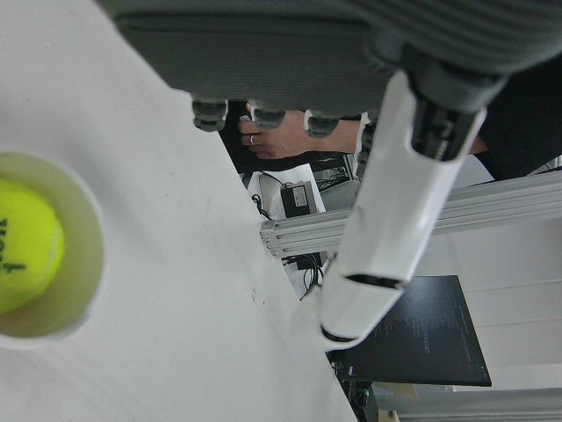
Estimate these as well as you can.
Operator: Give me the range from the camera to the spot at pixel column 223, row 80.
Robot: 9.4cm
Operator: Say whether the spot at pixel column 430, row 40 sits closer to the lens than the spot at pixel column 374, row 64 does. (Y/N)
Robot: Y
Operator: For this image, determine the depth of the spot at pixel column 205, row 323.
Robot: 51.3cm
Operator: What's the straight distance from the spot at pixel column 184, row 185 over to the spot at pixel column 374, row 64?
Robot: 45.7cm
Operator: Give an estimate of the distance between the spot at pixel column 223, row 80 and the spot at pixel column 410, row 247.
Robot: 5.8cm
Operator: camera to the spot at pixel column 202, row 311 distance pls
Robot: 50.9cm
